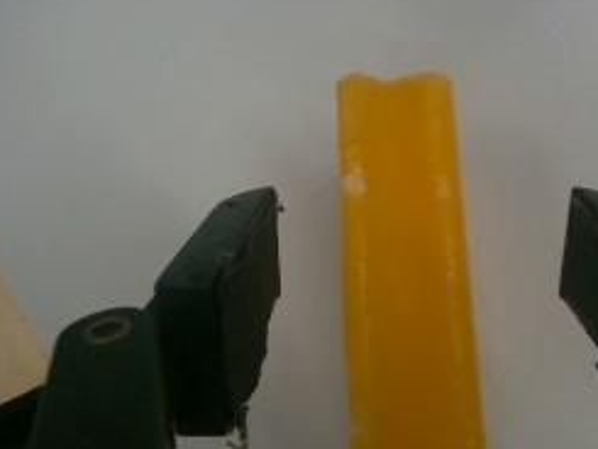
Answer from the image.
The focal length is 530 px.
The surface at (535, 335) has a depth from the camera of 6.7 inches.
The picture puts the yellow block located at (408, 281) at a depth of 4.5 inches.
The distance between the camera and the surface at (501, 398) comes out to 6.6 inches.
